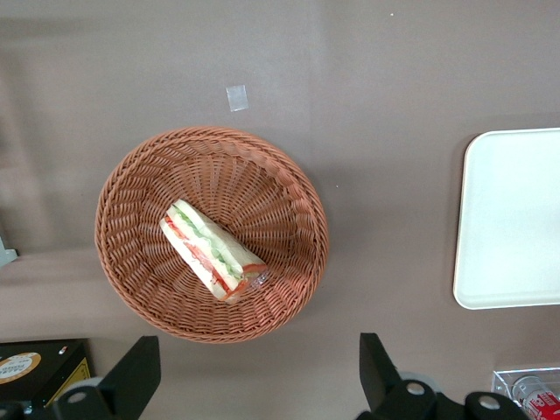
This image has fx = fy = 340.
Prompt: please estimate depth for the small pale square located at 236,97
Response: 44.1 centimetres

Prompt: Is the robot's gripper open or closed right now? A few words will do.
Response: Open, jaws apart

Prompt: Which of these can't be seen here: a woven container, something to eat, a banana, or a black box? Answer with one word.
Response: Banana

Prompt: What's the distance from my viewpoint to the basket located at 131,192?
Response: 43.6 centimetres

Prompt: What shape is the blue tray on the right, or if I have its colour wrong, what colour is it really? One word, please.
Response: White

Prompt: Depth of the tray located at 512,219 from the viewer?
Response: 48.5 centimetres

